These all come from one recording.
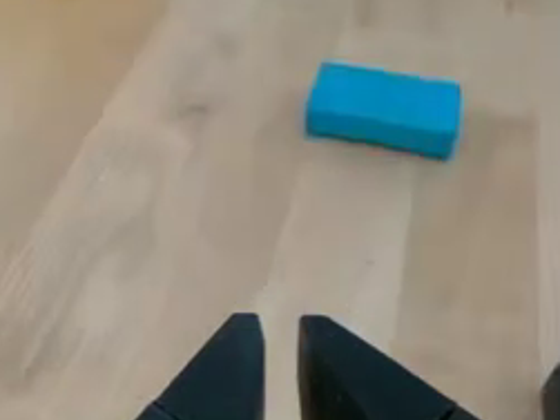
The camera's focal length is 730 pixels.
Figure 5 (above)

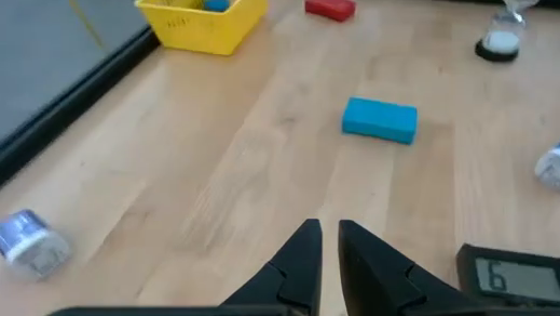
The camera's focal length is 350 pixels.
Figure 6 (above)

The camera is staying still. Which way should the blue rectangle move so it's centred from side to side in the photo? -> left
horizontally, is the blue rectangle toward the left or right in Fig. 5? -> right
